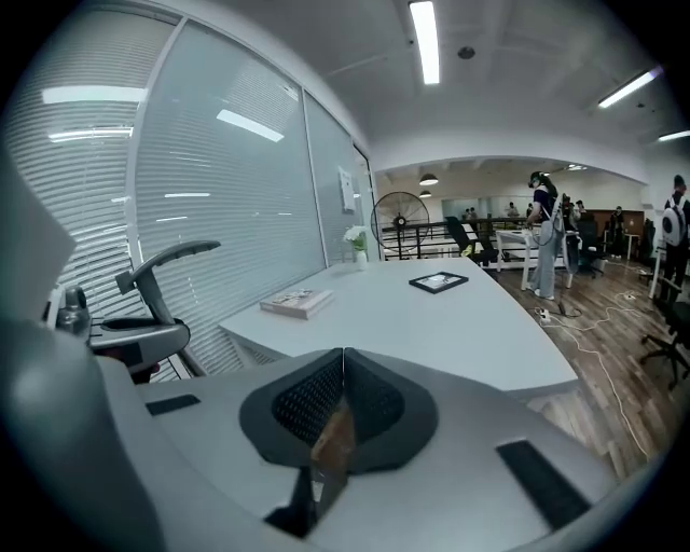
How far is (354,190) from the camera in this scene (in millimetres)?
1839

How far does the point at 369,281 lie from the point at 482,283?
48.3cm

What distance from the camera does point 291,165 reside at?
91.4 centimetres

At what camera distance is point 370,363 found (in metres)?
0.09

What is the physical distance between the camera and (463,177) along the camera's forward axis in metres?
2.95

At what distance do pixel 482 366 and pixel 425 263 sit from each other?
77.6cm

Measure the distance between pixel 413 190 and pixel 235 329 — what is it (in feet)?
14.45

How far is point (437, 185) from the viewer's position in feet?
10.81

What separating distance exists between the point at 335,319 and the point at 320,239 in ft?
2.77

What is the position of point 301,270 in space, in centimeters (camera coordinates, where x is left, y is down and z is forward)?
(28.9, -1.2, 100.5)

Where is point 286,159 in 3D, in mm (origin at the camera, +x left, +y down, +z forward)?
(382, -712, 869)

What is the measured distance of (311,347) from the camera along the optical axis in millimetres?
357

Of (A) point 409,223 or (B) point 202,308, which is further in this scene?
(A) point 409,223

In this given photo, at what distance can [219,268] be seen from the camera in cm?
56.1

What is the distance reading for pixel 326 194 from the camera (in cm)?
128.0

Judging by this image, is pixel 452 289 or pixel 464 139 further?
pixel 464 139

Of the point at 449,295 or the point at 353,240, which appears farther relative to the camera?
the point at 353,240

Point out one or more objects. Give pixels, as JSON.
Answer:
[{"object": "curved handle", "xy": [163, 260]}]
